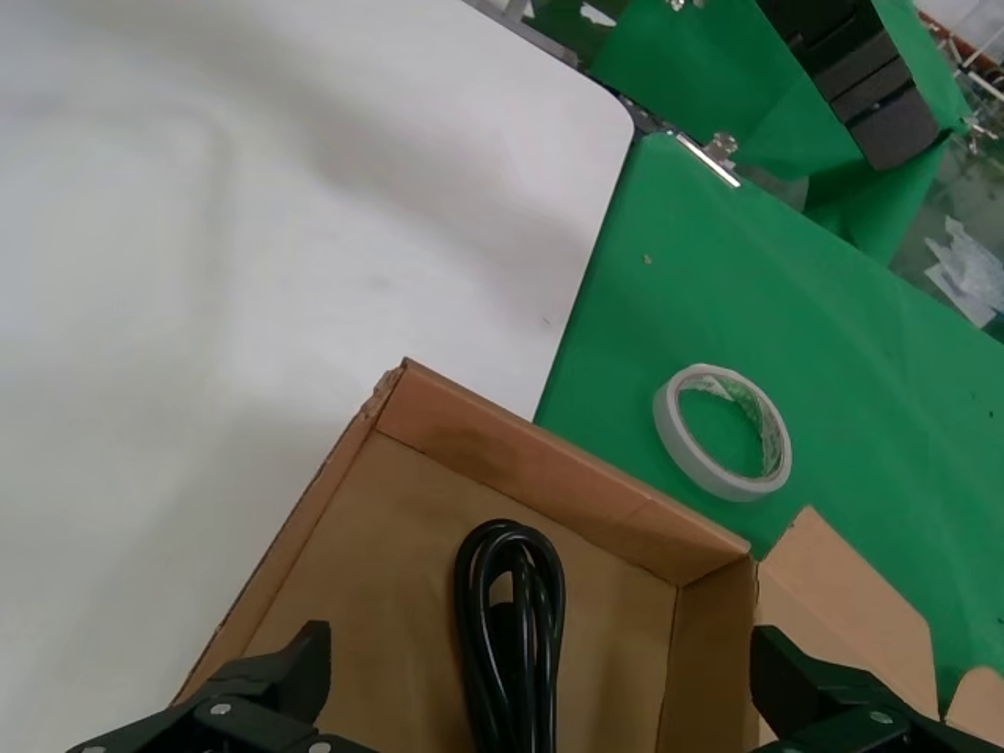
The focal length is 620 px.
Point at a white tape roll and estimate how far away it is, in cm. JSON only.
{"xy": [716, 380], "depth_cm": 40.7}
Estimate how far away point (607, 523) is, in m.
0.288
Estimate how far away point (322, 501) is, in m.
0.245
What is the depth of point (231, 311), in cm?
29.5
